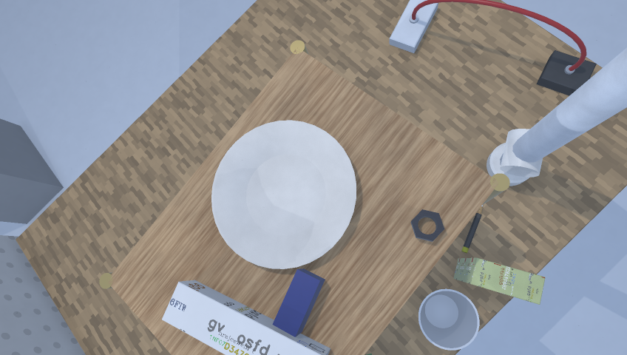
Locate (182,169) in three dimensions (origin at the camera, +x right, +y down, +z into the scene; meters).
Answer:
(-0.296, -0.018, 0.868)

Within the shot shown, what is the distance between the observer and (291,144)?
49.5 centimetres

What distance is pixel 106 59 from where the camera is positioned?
1.968 meters

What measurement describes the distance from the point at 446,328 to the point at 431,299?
0.054 meters

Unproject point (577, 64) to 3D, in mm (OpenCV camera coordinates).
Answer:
(470, -201, 682)

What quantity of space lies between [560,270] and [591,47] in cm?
86.2

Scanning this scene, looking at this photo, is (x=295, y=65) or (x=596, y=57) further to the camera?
(x=596, y=57)

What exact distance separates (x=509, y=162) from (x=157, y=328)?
575 mm

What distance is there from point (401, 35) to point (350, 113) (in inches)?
15.35

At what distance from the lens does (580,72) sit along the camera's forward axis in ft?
2.308

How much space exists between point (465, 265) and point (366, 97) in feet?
1.063

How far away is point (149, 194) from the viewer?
2.865 feet

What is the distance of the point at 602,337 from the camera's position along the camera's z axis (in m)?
1.278

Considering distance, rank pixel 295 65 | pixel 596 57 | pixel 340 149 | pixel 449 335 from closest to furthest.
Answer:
pixel 340 149 < pixel 295 65 < pixel 449 335 < pixel 596 57

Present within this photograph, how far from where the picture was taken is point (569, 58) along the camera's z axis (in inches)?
28.05

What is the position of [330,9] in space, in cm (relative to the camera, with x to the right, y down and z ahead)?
(3.8, -38.4, 87.5)

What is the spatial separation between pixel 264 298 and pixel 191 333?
9.1 centimetres

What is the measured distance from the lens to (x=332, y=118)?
1.642ft

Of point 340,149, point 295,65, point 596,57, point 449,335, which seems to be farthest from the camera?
point 596,57

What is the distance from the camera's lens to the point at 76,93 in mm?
1962

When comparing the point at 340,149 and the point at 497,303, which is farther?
the point at 497,303

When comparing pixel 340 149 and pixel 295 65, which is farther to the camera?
pixel 295 65

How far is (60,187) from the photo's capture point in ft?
6.041
